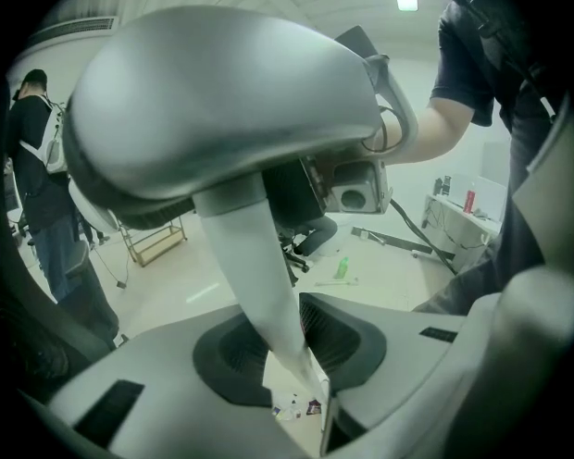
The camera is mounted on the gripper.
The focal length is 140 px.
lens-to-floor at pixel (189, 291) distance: 3.1 feet
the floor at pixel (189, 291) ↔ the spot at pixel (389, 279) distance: 5.7 feet
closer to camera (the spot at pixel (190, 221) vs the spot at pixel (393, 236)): the spot at pixel (393, 236)
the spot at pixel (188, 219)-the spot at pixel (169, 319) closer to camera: the spot at pixel (169, 319)
